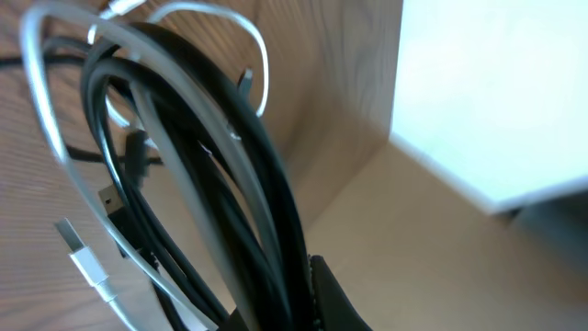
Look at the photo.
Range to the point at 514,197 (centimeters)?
About 65.6 centimeters from the camera.

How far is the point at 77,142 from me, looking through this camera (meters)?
0.202 meters from the camera.

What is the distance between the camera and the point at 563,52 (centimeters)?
Somewhere near 29.5 centimeters.

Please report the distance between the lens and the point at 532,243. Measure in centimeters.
Estimated at 78.0 centimeters.

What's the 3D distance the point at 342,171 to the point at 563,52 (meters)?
approx 0.548 meters

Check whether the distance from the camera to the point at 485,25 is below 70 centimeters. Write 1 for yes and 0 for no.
1

